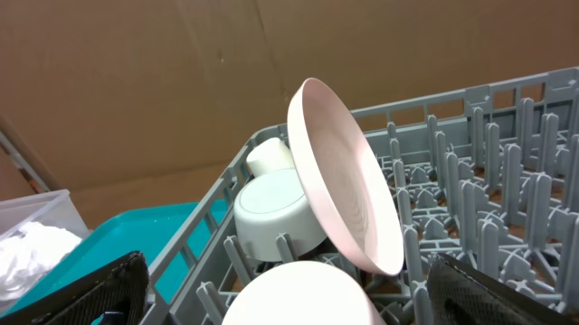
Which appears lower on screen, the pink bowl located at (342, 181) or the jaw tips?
In the image, the jaw tips appear lower than the pink bowl located at (342, 181).

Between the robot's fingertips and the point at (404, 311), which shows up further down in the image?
In the image, the point at (404, 311) appears further down.

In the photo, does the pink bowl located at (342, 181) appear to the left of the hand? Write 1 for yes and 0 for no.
0

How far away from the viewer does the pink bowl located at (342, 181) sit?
The camera is separated from the pink bowl located at (342, 181) by 293 millimeters.

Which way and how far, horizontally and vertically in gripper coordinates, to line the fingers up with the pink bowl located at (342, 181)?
To line the gripper up with the pink bowl located at (342, 181) in its own frame, it should move 54 millimeters right and 68 millimeters down.

